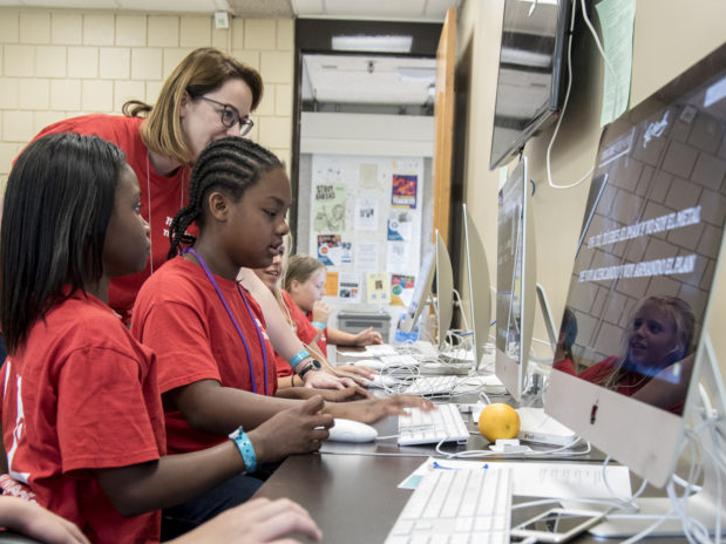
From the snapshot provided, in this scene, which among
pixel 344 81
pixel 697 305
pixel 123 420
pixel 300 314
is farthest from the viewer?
pixel 344 81

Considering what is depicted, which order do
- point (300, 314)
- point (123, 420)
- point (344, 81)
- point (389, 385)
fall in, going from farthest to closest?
1. point (344, 81)
2. point (300, 314)
3. point (389, 385)
4. point (123, 420)

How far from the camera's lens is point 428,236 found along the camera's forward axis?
19.9ft

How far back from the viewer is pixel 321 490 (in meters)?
0.80

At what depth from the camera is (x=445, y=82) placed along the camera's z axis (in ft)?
11.6

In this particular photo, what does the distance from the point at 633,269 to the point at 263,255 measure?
0.80 metres

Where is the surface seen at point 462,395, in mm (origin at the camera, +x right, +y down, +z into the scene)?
(246, 305, 1557)

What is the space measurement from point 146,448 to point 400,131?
559 cm

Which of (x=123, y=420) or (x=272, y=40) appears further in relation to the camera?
(x=272, y=40)

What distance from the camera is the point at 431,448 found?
1036mm

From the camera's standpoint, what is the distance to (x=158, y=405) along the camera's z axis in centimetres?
94

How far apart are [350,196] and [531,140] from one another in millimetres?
4094

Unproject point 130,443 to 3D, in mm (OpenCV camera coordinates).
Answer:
(-304, 225, 825)

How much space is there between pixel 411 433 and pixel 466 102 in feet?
9.84

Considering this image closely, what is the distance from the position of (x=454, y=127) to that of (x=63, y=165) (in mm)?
3175

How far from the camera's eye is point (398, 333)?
3745 millimetres

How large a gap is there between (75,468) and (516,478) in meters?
0.57

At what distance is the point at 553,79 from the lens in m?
1.61

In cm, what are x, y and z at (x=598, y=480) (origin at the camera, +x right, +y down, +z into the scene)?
(31, 27, 83)

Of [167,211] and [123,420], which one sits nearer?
[123,420]

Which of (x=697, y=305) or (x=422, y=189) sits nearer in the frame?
(x=697, y=305)

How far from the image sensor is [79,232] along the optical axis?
2.99ft

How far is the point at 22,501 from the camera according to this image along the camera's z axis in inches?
26.3
